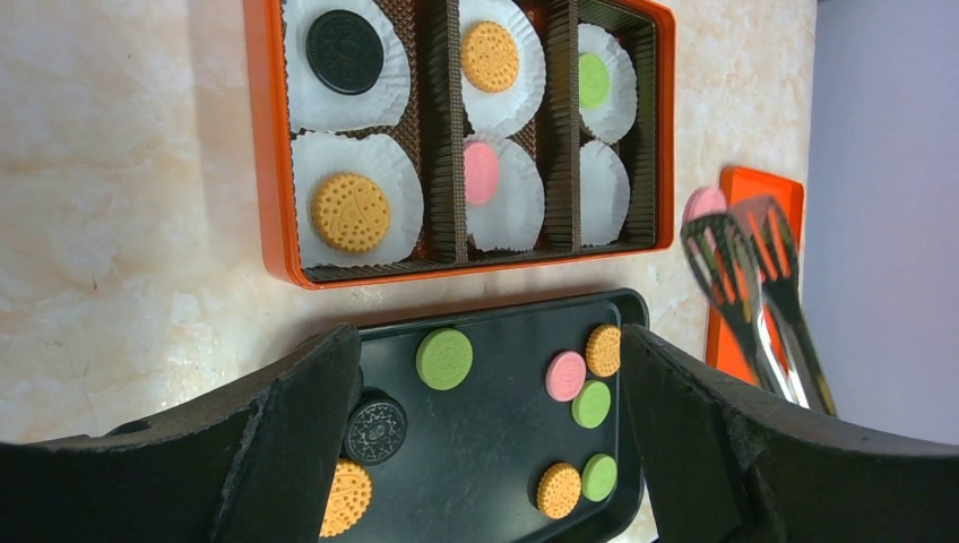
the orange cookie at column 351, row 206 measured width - 0.047 meters
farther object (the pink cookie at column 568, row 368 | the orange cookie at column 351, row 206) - the pink cookie
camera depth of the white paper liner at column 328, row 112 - 0.291 meters
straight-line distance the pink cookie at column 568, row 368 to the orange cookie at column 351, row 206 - 0.240 meters
